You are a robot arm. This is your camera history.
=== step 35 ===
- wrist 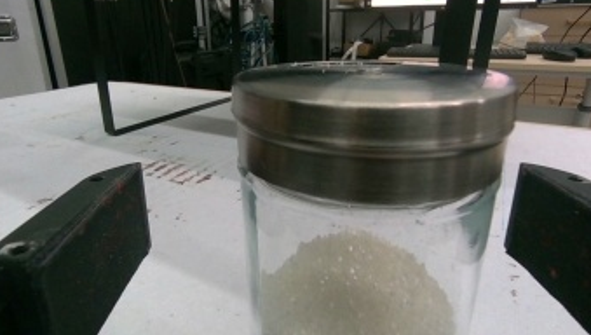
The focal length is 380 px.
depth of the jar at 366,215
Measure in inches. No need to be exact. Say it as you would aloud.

two inches

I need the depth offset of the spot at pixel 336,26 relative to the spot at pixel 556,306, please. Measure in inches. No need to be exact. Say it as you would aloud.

one hundred twenty-four inches

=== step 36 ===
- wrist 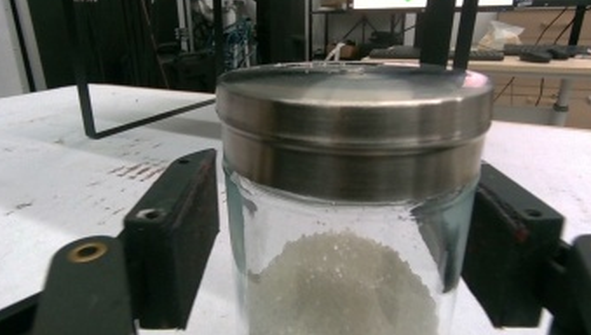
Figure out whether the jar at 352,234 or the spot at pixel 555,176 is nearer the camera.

the jar at 352,234

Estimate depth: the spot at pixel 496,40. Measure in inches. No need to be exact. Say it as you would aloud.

fifty-eight inches

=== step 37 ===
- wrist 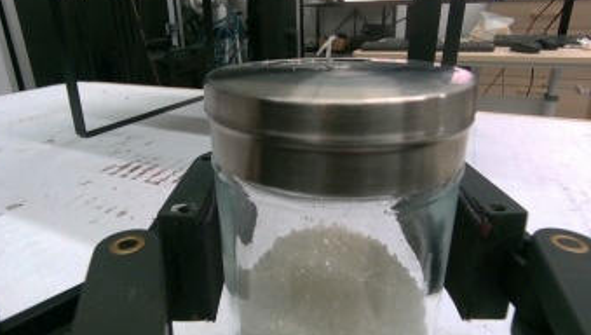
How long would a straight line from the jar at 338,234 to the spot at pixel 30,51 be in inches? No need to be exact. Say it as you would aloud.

eighty-six inches

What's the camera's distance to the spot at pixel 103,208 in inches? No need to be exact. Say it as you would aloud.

nine inches

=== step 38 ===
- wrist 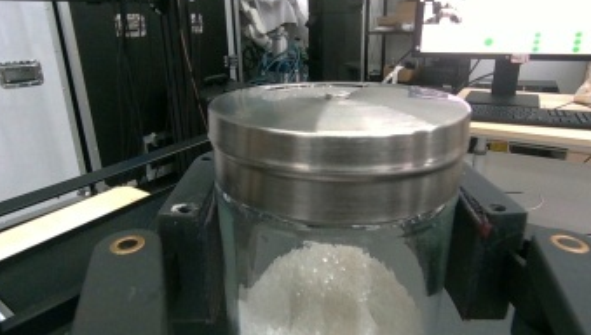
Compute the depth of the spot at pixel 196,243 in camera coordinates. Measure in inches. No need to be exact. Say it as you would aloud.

three inches

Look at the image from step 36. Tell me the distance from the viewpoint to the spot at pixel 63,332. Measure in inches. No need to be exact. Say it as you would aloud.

two inches

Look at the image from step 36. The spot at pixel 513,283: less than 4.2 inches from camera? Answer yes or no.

yes

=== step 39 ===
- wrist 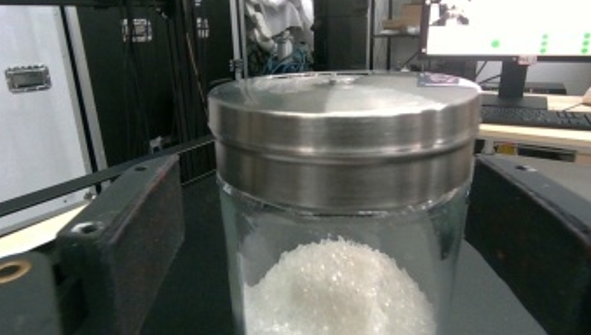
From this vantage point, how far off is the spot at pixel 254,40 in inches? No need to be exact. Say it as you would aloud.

ninety-eight inches

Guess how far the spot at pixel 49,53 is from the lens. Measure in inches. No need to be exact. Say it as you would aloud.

sixty-two inches

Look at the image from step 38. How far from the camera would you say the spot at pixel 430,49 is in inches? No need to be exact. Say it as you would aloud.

fifty-one inches

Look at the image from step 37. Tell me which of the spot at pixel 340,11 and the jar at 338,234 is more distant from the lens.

the spot at pixel 340,11

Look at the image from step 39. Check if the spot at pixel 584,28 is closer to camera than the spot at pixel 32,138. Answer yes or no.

yes

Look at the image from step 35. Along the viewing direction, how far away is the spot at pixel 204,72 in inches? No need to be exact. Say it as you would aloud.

eighty-one inches

